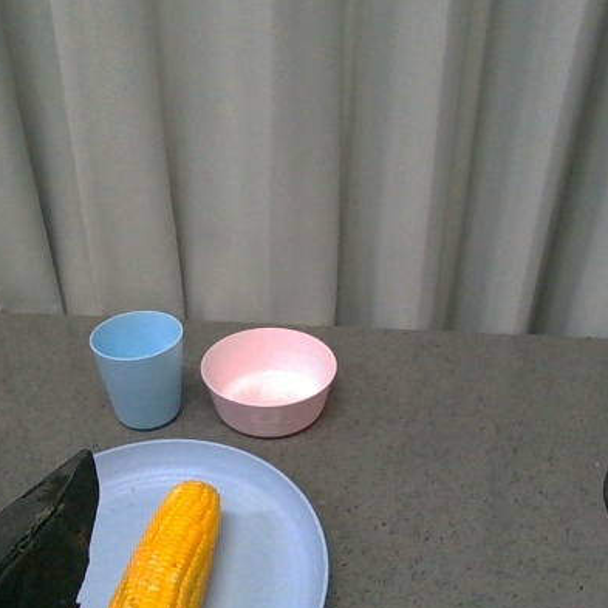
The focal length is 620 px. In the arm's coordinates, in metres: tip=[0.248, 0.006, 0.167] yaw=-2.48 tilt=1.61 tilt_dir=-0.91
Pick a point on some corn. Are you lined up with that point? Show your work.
Corn: pixel (150, 590)
Spot straight below the gripper: below the picture
Gap right in the picture: about -0.090 m
Gap up in the picture: about 0.156 m
Picture right, in the arm's axes = (cos(yaw), sin(yaw)) = (cos(-2.48), sin(-2.48)) = (-0.789, -0.614)
Picture up, in the arm's axes = (-sin(yaw), cos(yaw)) = (0.614, -0.789)
Move = gap right * picture right + gap up * picture up = -0.090 * (-0.789, -0.614) + 0.156 * (0.614, -0.789) = (0.167, -0.068) m
Goal = tip + move = (0.248, 0.006) + (0.167, -0.068) = (0.415, -0.062) m
Distance to move = sqrt(0.167^2 + (-0.068)^2) = 0.180 m
Lined up (within 0.02 m)? 0.180 >= 0.02, so no
